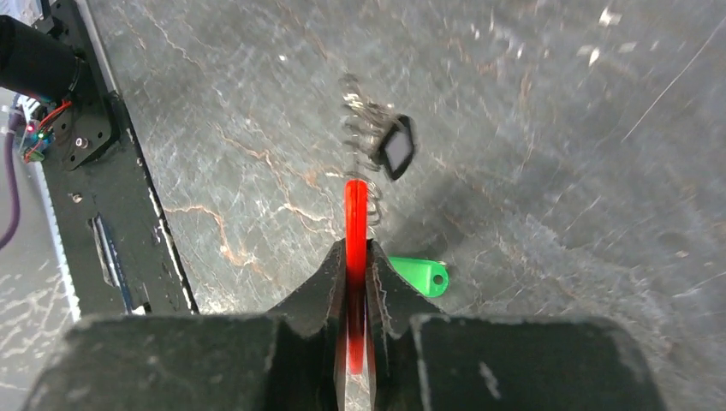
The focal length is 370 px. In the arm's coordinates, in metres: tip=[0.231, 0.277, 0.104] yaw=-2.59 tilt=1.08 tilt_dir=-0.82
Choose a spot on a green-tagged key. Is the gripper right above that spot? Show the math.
Green-tagged key: at (425, 273)
Going straight down, the gripper lands at: (410, 255)
Error right in the picture ≈ 0.012 m
Error up in the picture ≈ -0.011 m
Picture right, in the arm's axes = (cos(yaw), sin(yaw)) = (cos(-2.59), sin(-2.59)) = (-0.852, -0.524)
Picture up, in the arm's axes = (-sin(yaw), cos(yaw)) = (0.524, -0.852)
Move = error right × picture right + error up × picture up = 0.012 × (-0.852, -0.524) + (-0.011) × (0.524, -0.852) = (-0.016, 0.003) m
Goal = tip + move = (0.231, 0.277) + (-0.016, 0.003) = (0.215, 0.280) m
Distance to move = √((-0.016)² + 0.003²) = 0.016 m
Lined up (within 0.02 m)? 0.016 < 0.02, so yes
